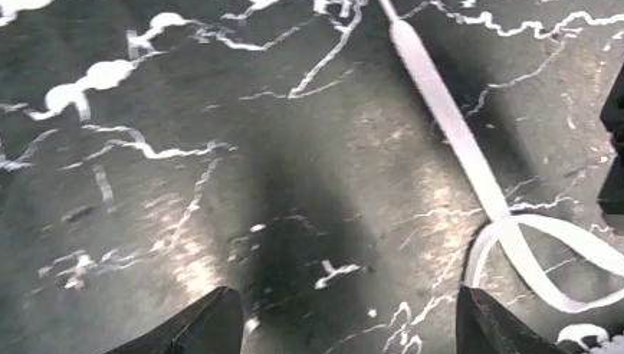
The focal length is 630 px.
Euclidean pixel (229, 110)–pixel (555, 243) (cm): 13
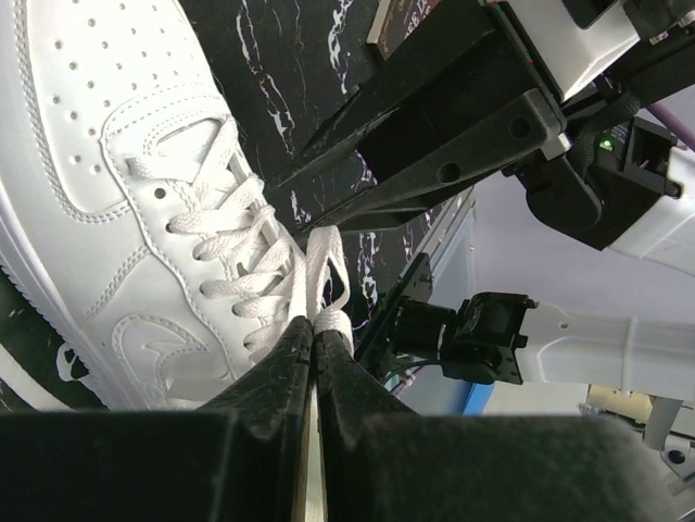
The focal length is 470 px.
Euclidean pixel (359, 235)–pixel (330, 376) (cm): 36
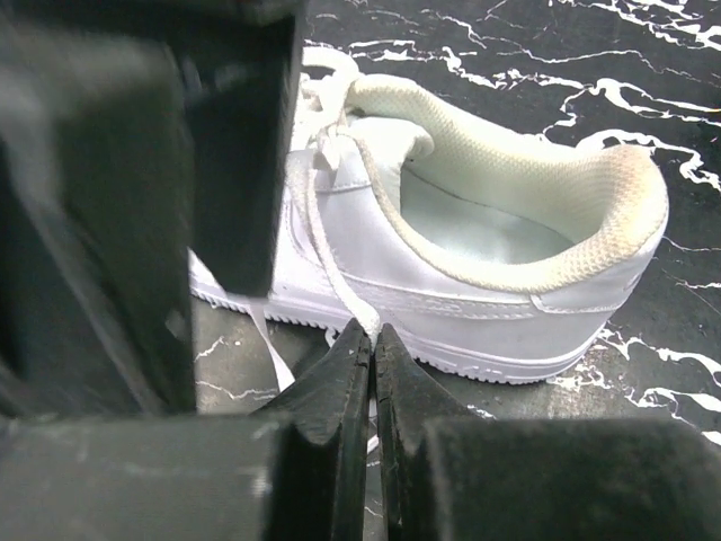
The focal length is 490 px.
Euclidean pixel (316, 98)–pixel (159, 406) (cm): 13
